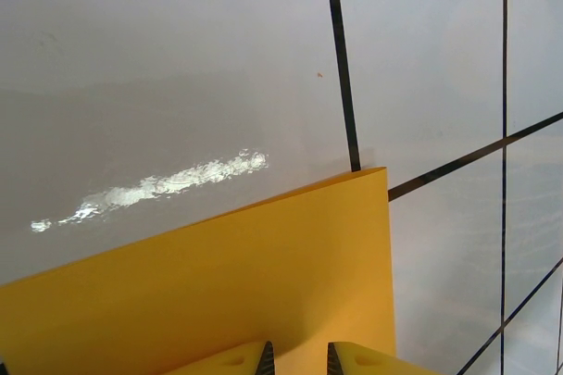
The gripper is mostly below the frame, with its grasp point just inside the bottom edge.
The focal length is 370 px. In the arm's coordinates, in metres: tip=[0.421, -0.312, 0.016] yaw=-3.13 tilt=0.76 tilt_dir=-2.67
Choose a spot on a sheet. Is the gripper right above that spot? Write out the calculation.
Sheet: at (222, 287)
Spot straight below the gripper: (286, 350)
Error right in the image ≈ -0.019 m
Error up in the image ≈ 0.021 m
Image right, in the arm's axes = (cos(yaw), sin(yaw)) = (cos(-3.13), sin(-3.13)) = (-1.000, -0.012)
Image up, in the arm's axes = (-sin(yaw), cos(yaw)) = (0.012, -1.000)
Move = error right · image right + error up · image up = -0.019 · (-1.000, -0.012) + 0.021 · (0.012, -1.000) = (0.019, -0.021) m
Target = tip + move = (0.421, -0.312) + (0.019, -0.021) = (0.440, -0.333) m
Distance to move = √(0.019² + (-0.021)²) = 0.028 m
Lined up (within 0.02 m)? 0.028 ≥ 0.02, so no
